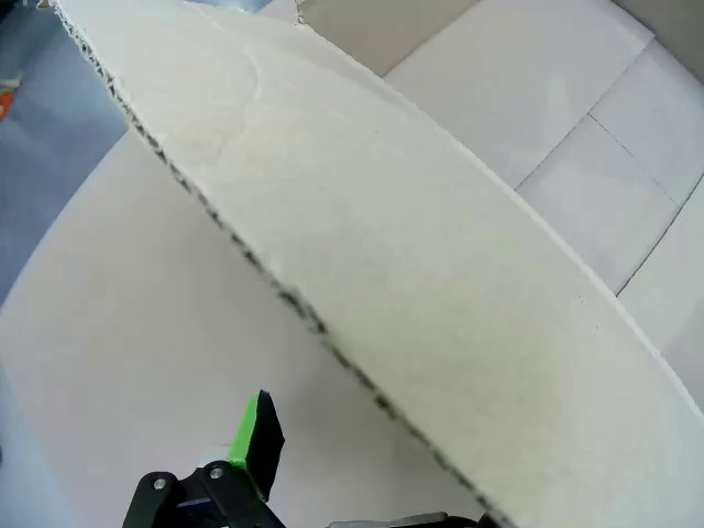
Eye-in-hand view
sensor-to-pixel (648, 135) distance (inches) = 9
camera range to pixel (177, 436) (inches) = 11
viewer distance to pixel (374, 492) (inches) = 9
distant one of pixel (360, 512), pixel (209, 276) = pixel (209, 276)
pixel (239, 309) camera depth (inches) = 11
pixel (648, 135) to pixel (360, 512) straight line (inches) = 13
